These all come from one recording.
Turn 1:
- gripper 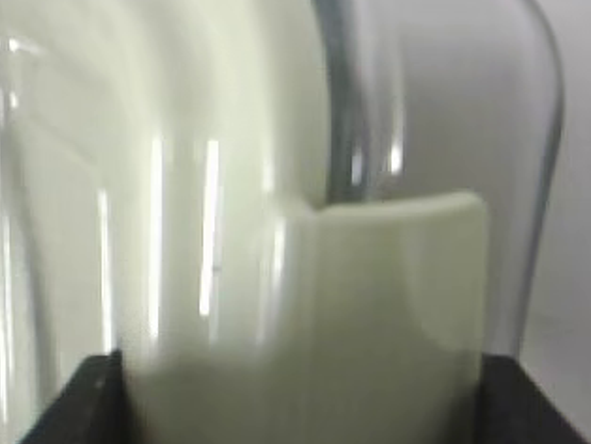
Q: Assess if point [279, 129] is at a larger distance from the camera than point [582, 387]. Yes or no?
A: No.
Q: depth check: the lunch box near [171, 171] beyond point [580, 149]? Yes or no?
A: No.
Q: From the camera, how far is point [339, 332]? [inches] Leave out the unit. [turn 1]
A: 3.6
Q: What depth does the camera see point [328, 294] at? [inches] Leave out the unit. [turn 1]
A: 3.5
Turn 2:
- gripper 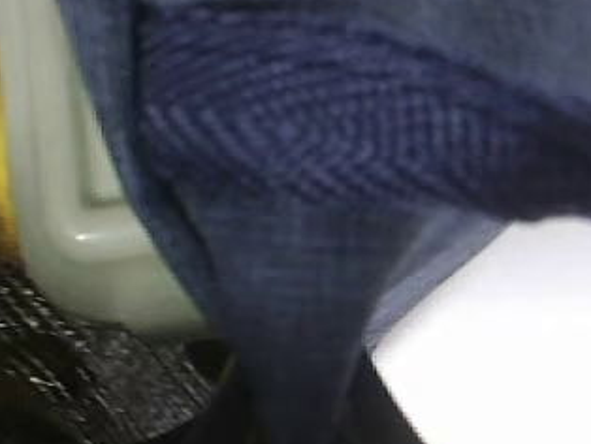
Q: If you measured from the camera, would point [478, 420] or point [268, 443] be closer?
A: point [268, 443]
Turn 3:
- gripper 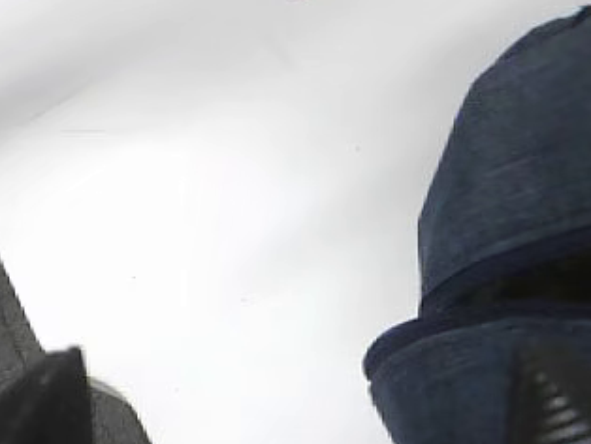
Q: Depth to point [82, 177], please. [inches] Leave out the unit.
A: 20.5
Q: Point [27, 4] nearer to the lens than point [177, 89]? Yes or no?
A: No.
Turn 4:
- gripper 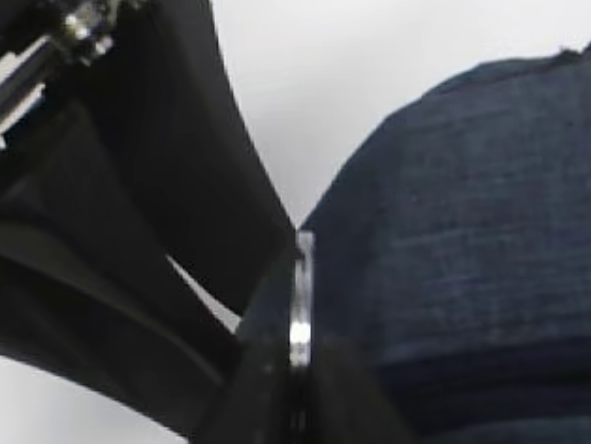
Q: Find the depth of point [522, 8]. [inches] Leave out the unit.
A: 20.3
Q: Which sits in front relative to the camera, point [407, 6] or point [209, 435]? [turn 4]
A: point [209, 435]
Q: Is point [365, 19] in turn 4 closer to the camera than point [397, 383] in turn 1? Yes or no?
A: No.
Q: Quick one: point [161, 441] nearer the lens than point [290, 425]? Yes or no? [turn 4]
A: No.
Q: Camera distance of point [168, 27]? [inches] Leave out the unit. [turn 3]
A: 22.7
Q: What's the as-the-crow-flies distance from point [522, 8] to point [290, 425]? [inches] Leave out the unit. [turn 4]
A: 17.9
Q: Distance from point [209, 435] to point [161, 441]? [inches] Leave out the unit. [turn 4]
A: 9.7
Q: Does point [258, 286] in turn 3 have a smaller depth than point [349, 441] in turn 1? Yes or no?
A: No.
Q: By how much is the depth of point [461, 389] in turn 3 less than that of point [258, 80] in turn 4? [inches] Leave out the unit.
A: 10.0
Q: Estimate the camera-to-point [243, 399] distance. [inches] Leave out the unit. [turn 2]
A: 3.9
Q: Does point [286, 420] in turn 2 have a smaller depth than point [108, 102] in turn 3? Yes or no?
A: Yes.
